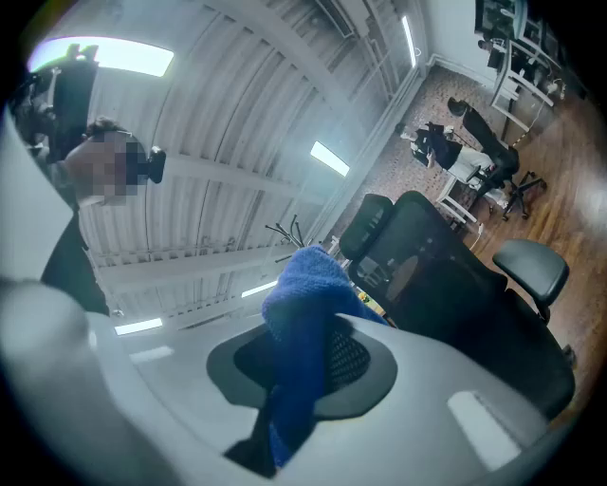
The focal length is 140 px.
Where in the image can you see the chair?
(446, 275)

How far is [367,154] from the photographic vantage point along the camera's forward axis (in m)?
2.291

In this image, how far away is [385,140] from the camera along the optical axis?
2168 millimetres

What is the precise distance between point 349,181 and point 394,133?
1.325 meters

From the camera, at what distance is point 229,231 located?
6.588ft

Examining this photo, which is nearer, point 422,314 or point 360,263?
point 422,314

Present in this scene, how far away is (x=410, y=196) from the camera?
415mm

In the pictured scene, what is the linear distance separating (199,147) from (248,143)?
1.756 ft

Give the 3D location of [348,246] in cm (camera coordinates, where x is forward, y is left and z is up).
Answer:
(63.2, -19.5, -2.3)

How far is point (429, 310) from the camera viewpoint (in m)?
0.373

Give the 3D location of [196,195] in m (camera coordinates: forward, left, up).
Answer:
(1.347, 1.220, 0.518)

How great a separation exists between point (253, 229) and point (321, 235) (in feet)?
5.330

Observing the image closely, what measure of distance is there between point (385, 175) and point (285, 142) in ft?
6.218

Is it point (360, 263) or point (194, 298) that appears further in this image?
point (194, 298)

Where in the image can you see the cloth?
[303,304]

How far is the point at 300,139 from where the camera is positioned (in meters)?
1.710

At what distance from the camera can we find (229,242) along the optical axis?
2.157 m

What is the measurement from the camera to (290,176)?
208.2 cm

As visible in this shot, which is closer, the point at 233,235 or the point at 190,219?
the point at 190,219
